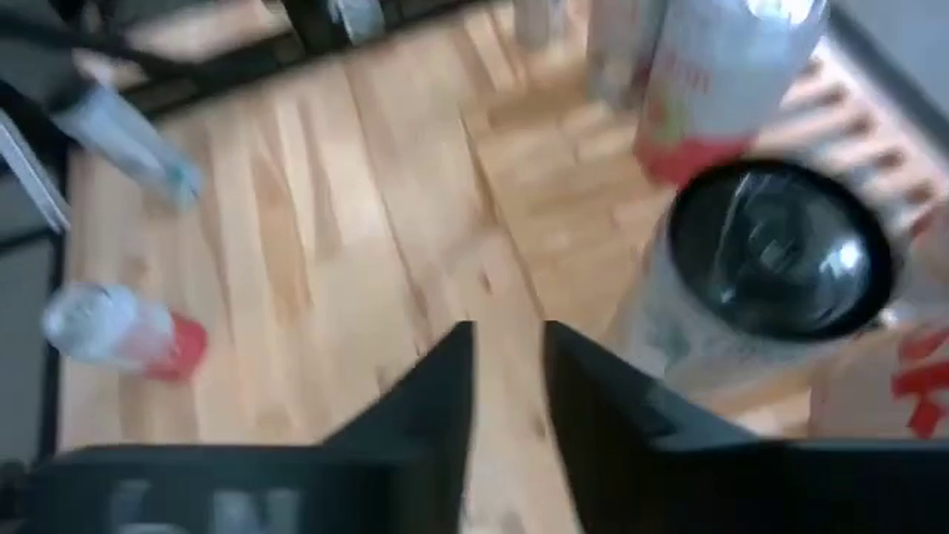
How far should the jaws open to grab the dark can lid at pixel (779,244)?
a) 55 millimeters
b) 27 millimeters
a)
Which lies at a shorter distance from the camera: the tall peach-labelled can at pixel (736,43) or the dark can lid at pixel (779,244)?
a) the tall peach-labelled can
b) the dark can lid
b)
